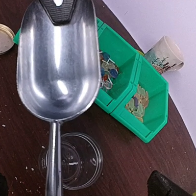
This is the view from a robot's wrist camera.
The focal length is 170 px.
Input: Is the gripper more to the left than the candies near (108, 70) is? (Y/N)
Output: Y
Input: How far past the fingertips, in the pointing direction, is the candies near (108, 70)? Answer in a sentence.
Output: For the fingertips to be even with the candies near (108, 70), the arm must advance 33.2 centimetres.
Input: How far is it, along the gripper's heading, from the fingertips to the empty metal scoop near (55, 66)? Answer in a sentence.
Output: In the pointing direction, the distance still to close between the jaws and the empty metal scoop near (55, 66) is 6.6 centimetres.
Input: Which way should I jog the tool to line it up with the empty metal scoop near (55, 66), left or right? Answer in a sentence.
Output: To reach the empty metal scoop near (55, 66), the hand has to go left.
